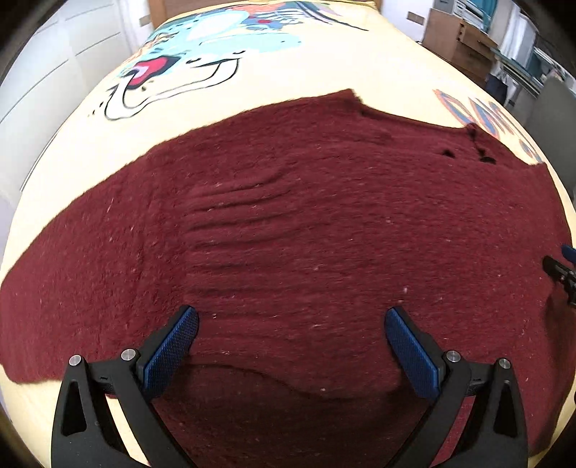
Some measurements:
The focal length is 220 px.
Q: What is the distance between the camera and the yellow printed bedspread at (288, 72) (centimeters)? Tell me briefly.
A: From the viewpoint of this photo, the yellow printed bedspread at (288, 72) is 22.1 centimetres away.
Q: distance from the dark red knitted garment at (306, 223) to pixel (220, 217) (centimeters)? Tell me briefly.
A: The estimated distance from pixel (220, 217) to the dark red knitted garment at (306, 223) is 4.6 centimetres.
